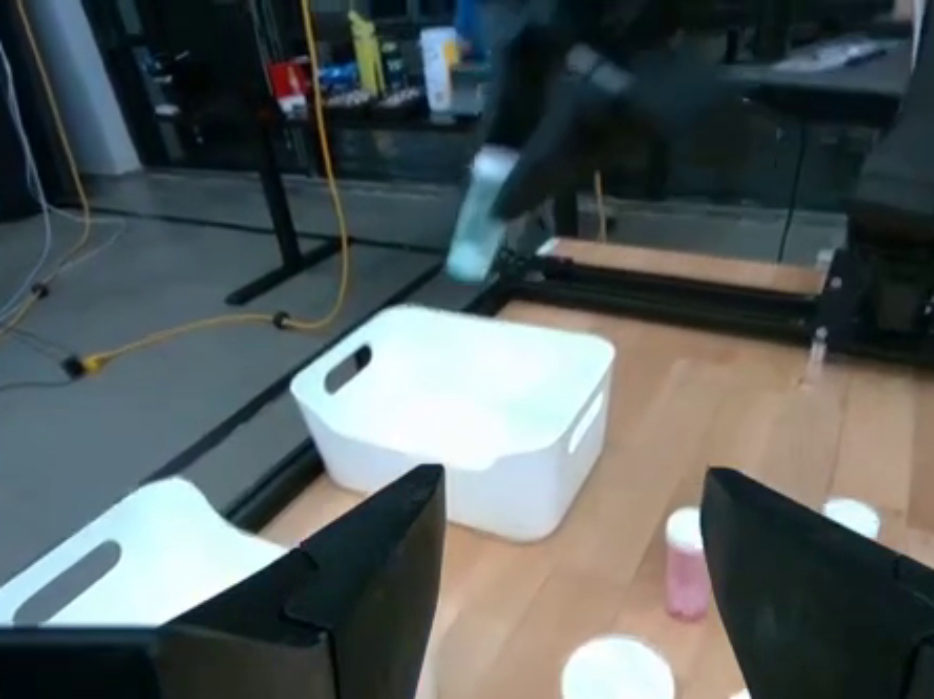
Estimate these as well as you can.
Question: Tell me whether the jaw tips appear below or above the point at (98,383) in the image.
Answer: below

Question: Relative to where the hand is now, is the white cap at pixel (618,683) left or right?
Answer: right

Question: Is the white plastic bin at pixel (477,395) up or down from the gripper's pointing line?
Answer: down

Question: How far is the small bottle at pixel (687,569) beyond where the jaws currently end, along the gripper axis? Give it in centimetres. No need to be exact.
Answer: 20 centimetres

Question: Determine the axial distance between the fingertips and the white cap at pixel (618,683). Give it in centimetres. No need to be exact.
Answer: 12 centimetres

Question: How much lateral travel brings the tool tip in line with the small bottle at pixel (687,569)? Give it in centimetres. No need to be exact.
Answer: 8 centimetres right

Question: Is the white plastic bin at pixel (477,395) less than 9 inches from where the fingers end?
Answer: no

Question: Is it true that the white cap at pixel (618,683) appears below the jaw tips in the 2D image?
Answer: yes

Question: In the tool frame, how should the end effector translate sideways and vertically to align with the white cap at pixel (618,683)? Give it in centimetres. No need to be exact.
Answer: 3 centimetres right, then 15 centimetres down

